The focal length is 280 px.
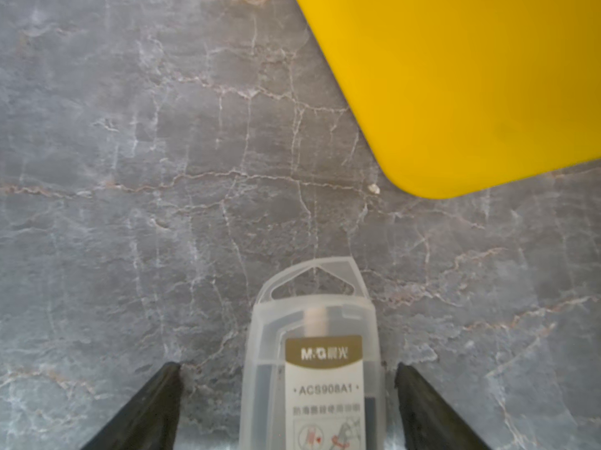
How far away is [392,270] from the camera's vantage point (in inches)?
4.22

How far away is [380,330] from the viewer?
10.5 cm

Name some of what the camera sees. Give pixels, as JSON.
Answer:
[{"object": "clear compass set case", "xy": [312, 361]}]

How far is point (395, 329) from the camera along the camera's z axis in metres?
0.11

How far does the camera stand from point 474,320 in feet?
0.36

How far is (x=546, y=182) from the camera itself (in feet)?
0.39

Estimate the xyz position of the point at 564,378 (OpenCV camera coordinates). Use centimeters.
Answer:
(10.0, 5.5, 11.2)

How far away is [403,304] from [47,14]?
167 millimetres

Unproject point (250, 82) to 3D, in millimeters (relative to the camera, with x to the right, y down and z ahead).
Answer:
(-19, -51, 106)

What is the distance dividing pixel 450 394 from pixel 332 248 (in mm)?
66

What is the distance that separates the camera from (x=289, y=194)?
0.10 meters

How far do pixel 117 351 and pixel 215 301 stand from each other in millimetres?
36

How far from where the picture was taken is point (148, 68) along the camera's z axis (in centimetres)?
10.1

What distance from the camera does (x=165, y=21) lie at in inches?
4.07

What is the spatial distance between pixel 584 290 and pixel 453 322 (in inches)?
2.20
